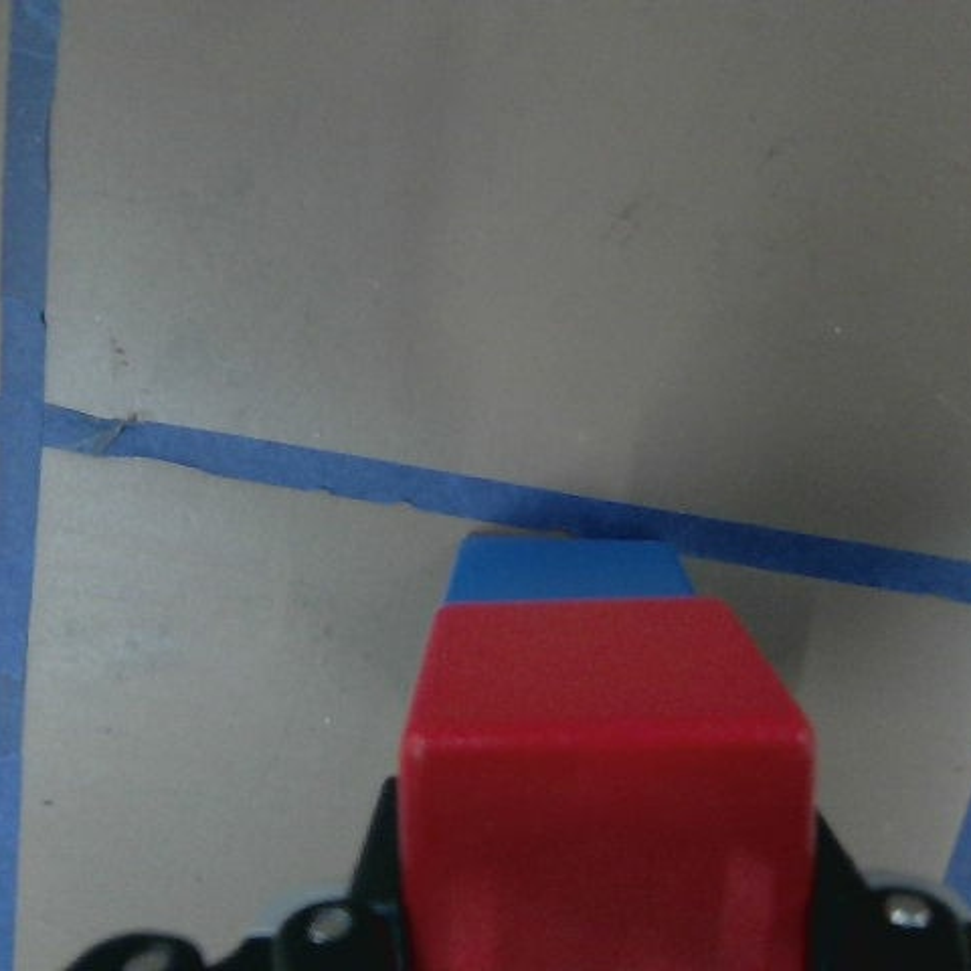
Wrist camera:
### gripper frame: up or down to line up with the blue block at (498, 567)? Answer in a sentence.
For pointing at the blue block at (498, 567), the required vertical shift in gripper coordinates is up.

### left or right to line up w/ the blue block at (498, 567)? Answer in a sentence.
To line up with the blue block at (498, 567), the gripper must shift left.

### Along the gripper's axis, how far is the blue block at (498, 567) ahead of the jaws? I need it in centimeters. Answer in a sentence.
The approach depth from the fingertips to the blue block at (498, 567) is about 3.5 cm.

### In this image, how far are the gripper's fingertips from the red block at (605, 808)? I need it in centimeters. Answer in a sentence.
The distance from the fingertips to the red block at (605, 808) is 4.5 cm.

